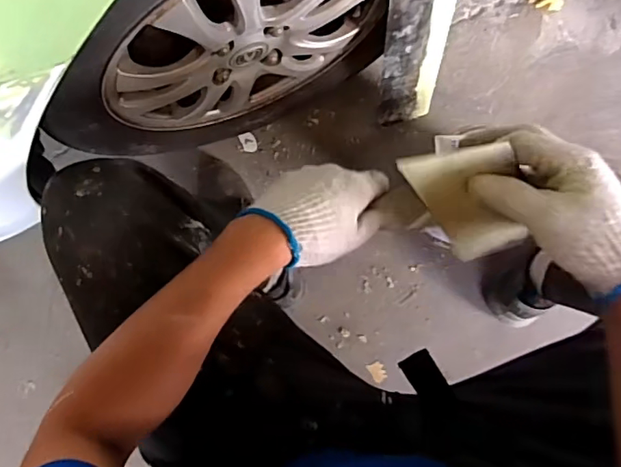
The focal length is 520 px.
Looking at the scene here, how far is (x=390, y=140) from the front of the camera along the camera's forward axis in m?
0.934

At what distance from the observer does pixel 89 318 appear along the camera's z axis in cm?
43.9

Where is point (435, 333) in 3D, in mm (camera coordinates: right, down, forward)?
(192, 161, 887)

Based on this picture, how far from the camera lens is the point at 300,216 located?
0.407 m

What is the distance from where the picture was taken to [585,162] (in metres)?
0.400

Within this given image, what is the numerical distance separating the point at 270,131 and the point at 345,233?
1.730ft

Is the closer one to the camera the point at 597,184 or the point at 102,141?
the point at 597,184

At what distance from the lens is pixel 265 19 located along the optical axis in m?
0.591

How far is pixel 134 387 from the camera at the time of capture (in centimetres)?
36.2

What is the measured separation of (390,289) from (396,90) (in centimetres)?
31.4

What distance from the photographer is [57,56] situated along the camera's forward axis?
1.136 feet

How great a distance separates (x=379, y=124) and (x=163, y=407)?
0.627m

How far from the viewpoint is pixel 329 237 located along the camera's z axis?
0.419m

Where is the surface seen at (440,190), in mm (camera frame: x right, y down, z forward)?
(98, -34, 437)

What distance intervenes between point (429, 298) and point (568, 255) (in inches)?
19.69

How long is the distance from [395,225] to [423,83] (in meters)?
0.224

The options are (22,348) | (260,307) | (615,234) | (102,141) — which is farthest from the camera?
(22,348)

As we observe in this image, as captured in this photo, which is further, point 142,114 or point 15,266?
point 15,266

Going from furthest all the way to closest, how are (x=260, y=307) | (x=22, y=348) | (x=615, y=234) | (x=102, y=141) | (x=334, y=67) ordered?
(x=22, y=348)
(x=334, y=67)
(x=102, y=141)
(x=260, y=307)
(x=615, y=234)

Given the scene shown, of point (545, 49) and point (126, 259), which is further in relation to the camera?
point (545, 49)

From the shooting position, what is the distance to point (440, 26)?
28.78 inches

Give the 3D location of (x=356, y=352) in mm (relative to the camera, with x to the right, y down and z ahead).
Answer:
(69, 195, 879)

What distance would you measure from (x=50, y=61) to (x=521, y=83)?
0.767 metres
